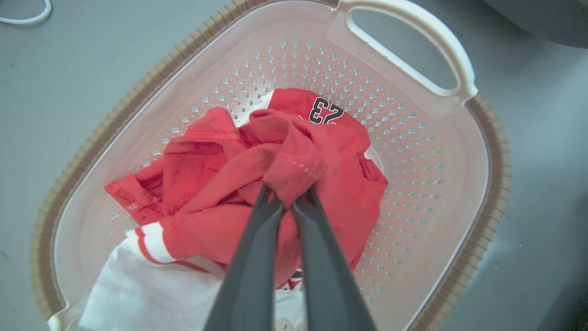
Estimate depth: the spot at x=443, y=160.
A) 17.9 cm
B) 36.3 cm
A) 17.9 cm
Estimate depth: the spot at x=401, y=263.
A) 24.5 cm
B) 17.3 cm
B) 17.3 cm
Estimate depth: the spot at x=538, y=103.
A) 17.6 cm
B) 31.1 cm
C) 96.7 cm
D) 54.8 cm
B) 31.1 cm
